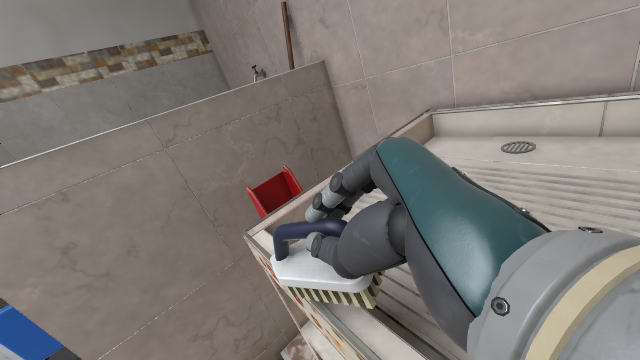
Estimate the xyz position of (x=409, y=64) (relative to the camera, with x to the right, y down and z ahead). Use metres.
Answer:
(0.270, -0.349, 0.698)

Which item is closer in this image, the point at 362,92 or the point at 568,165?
the point at 568,165

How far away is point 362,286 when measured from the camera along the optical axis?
0.169 metres

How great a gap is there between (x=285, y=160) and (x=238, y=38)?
0.969 m

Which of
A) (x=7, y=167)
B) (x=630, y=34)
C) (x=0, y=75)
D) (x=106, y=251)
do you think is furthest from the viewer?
(x=0, y=75)

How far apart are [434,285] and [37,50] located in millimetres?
2104

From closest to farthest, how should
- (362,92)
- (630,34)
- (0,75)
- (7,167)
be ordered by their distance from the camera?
(630,34) → (7,167) → (362,92) → (0,75)

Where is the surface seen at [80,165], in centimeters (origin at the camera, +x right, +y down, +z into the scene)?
(-59.4, -3.6, 57.3)

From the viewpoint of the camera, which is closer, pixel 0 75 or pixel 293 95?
pixel 293 95

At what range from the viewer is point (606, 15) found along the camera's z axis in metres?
0.403

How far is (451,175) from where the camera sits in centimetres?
9.5

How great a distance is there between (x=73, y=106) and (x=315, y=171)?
1.536 metres

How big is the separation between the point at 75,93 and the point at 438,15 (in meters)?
1.912

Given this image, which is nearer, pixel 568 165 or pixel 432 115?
pixel 568 165

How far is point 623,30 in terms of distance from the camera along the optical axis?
39.7 cm

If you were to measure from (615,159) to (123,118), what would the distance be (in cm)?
213.2

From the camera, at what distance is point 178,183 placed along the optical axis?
2.311 feet

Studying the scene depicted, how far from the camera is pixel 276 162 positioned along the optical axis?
35.00 inches

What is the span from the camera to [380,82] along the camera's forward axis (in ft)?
2.638

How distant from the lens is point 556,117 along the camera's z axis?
1.599ft

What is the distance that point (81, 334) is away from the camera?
2.042 ft

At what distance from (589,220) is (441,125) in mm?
434

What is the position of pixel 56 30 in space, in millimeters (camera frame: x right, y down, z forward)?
(-1467, -832, 1287)
